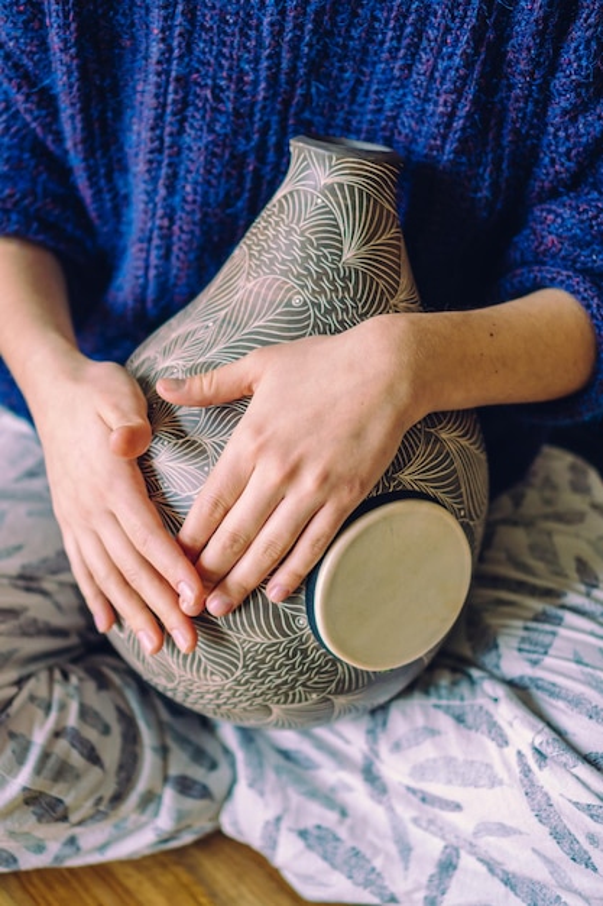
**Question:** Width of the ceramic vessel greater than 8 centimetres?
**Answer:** Yep.

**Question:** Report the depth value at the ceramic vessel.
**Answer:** ~76.4 centimetres.

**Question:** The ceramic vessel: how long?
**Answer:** ~34.0 centimetres.

